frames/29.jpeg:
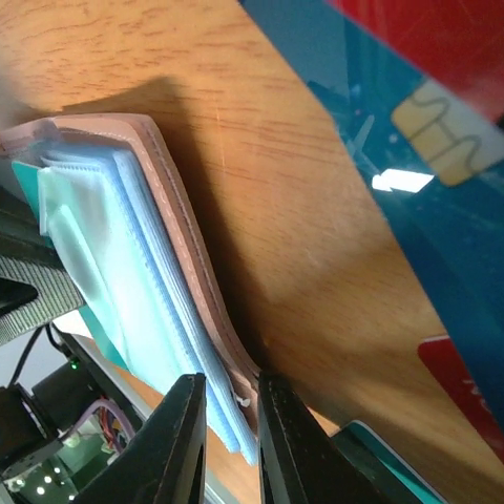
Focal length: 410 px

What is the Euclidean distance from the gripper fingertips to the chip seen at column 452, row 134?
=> ~78 mm.
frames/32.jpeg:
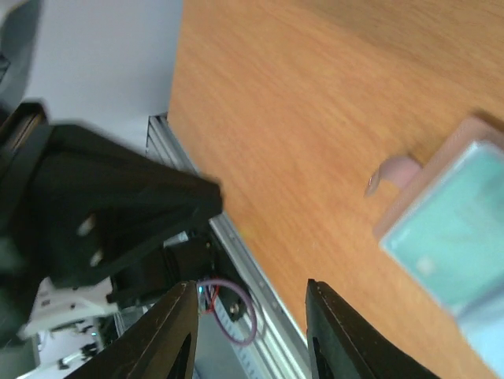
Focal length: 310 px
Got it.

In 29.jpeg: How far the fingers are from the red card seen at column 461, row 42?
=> ~83 mm.
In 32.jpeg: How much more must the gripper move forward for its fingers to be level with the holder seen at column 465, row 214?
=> ~78 mm.
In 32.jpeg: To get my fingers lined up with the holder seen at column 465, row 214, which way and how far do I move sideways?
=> 120 mm right.
